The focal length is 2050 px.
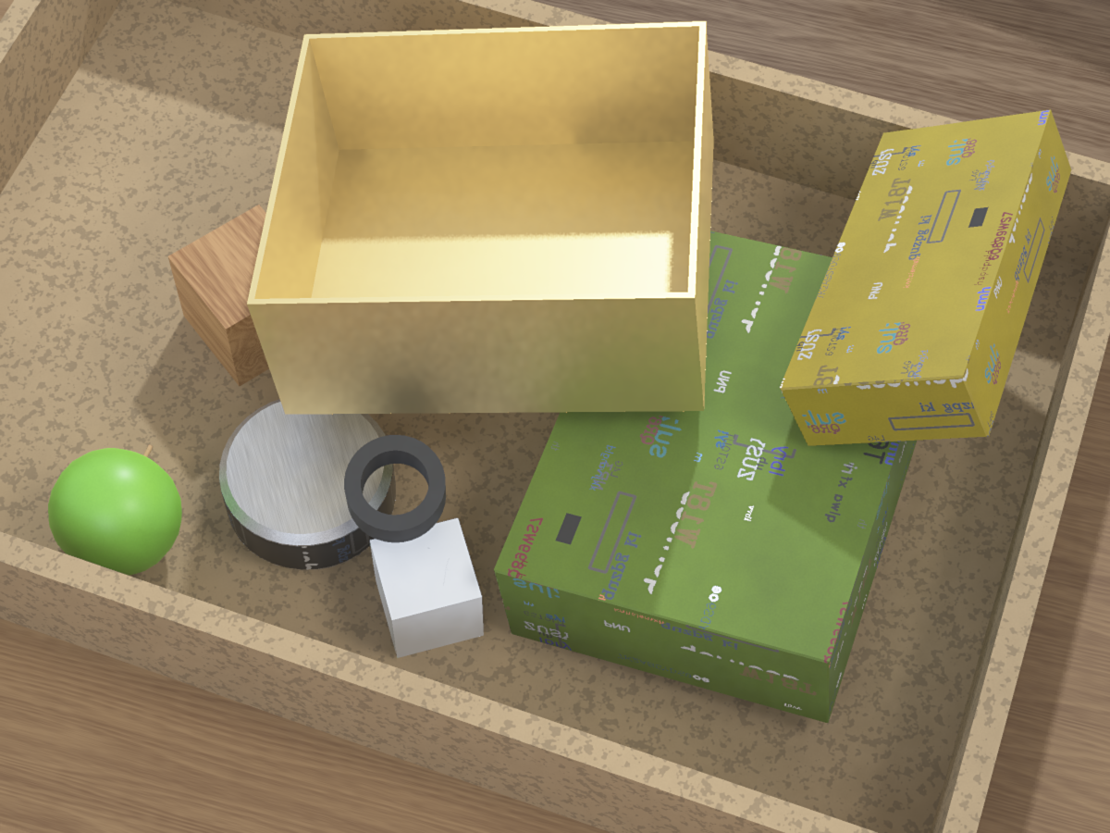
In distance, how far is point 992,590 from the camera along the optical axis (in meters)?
1.009

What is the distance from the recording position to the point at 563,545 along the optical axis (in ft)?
3.096

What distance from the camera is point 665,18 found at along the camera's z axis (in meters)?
2.313

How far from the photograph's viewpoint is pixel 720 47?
2.291 m

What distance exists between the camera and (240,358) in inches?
41.17

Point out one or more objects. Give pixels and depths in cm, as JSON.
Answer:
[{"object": "bin", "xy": [491, 214], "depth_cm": 104.3}, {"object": "box", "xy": [930, 283], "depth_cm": 94.4}]

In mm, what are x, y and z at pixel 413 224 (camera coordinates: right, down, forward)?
(-72, -98, 1044)

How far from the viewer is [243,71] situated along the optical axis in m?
1.171

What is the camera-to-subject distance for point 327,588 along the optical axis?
1.006m

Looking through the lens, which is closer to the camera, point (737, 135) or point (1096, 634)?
point (1096, 634)

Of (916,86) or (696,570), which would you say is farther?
(916,86)

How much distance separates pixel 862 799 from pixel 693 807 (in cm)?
10.9

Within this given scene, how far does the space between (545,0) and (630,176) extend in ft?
4.342

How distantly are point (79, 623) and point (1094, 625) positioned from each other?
0.490m

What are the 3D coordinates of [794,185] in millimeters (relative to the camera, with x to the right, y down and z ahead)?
(132, -128, 1134)

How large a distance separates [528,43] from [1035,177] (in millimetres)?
255

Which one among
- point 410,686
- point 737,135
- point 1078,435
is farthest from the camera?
point 737,135

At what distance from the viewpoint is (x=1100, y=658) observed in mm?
994
